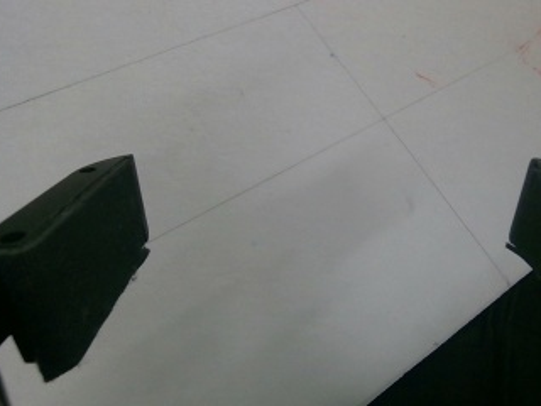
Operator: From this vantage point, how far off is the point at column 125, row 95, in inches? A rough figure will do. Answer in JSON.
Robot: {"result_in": 7}
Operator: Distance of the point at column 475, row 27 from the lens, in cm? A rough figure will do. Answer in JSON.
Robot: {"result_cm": 23}
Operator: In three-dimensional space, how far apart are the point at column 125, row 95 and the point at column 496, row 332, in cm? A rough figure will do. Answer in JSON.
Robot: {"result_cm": 21}
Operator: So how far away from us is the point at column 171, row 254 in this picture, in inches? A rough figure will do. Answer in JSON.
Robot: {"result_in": 6}
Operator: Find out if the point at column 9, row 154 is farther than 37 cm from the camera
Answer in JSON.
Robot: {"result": false}
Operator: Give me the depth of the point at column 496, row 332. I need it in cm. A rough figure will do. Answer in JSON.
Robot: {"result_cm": 16}
